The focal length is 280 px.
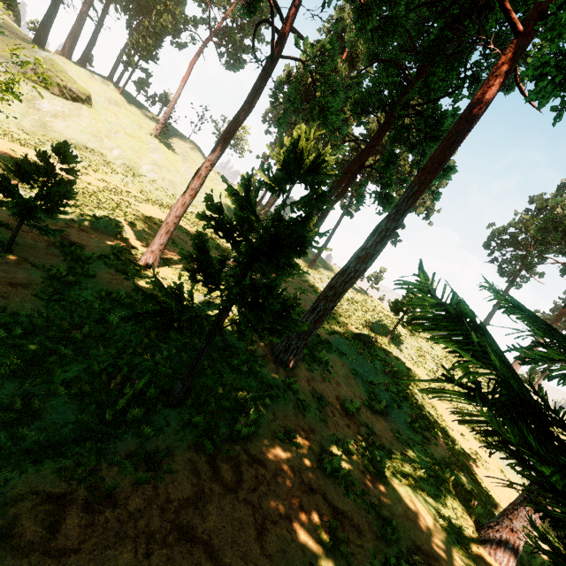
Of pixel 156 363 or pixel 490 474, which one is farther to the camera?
pixel 490 474

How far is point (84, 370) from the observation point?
238 inches

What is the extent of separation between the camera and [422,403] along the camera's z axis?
15.1 meters

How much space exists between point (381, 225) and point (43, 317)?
10.1 meters

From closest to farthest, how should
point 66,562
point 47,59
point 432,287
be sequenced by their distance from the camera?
1. point 432,287
2. point 66,562
3. point 47,59

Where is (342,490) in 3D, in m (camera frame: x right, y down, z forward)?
(1.46, 5.06, 6.90)

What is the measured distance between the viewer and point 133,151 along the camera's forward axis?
35750 mm

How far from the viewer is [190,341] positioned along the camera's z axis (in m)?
8.08

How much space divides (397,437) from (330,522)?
621 centimetres

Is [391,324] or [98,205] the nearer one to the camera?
[98,205]

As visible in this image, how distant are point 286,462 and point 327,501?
118 centimetres

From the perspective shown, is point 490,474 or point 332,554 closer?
point 332,554

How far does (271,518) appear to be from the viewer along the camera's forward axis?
17.3 ft

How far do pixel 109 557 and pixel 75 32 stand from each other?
284ft

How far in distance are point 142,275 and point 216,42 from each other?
55.7 meters

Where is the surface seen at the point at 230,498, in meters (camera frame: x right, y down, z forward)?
(-0.97, 3.99, 5.24)

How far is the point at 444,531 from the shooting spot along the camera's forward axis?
23.8ft

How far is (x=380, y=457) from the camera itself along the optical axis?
9211mm

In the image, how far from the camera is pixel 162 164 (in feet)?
123

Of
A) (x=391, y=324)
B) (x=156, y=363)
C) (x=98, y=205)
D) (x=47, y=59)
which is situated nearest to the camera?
(x=156, y=363)

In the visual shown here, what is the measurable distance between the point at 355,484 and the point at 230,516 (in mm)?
3789

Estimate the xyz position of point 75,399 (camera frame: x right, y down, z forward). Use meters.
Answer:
(-3.95, 2.21, 5.39)

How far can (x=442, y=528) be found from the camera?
23.8 feet
